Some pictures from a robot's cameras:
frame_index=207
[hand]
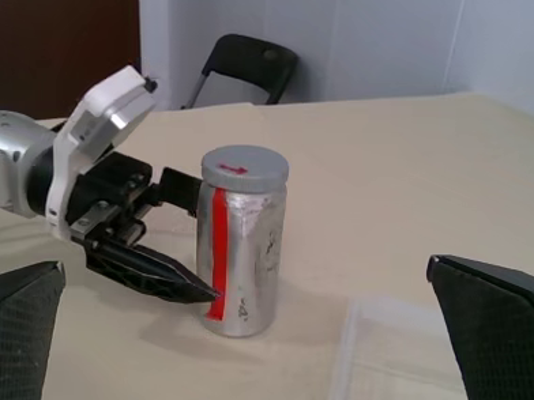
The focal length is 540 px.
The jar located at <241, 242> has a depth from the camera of 301 mm.
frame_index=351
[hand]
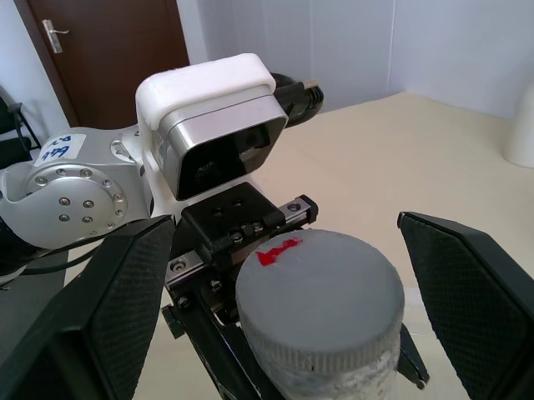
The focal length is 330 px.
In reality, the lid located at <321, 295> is 44 mm wide.
